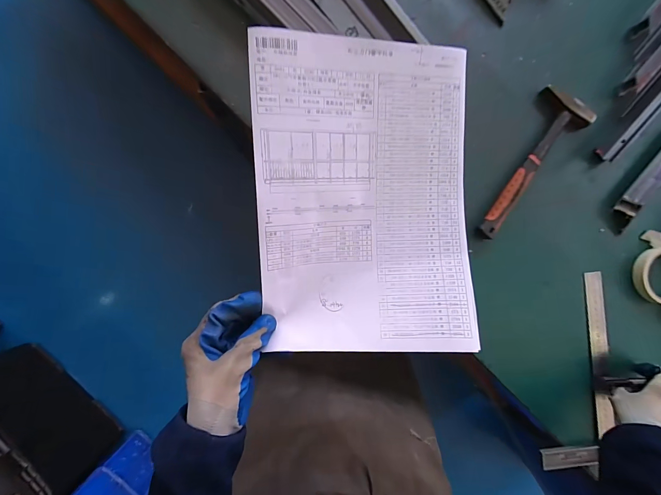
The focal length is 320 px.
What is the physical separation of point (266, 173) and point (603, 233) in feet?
1.786

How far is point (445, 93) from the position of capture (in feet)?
1.031

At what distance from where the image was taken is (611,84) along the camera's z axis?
0.504m

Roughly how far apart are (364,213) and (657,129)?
0.526 meters

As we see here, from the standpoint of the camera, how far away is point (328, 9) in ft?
1.523

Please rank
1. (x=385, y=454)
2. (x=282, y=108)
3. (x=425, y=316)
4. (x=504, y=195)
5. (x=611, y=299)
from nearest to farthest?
(x=282, y=108) < (x=425, y=316) < (x=385, y=454) < (x=504, y=195) < (x=611, y=299)

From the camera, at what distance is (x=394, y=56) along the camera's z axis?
0.297m

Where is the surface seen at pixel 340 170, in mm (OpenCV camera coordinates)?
(10, -74, 307)

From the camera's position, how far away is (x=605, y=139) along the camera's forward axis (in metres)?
0.485

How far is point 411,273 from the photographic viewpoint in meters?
0.326

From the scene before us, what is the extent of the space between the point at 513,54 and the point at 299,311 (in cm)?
51.1

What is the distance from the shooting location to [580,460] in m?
0.503

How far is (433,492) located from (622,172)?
0.547 metres

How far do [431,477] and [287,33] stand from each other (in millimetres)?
536

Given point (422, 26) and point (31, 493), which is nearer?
point (422, 26)

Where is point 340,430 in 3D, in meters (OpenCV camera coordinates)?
(0.014, 0.256, 0.449)

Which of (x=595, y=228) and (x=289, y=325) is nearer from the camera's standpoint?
(x=289, y=325)

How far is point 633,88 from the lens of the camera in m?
0.482

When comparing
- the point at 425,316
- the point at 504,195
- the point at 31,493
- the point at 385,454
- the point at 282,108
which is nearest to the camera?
the point at 282,108

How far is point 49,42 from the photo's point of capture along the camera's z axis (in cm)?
170.4

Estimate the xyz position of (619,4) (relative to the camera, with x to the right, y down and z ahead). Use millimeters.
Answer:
(487, -409, 540)

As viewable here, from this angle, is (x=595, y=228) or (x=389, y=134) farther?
(x=595, y=228)

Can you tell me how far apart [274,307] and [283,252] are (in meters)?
0.059
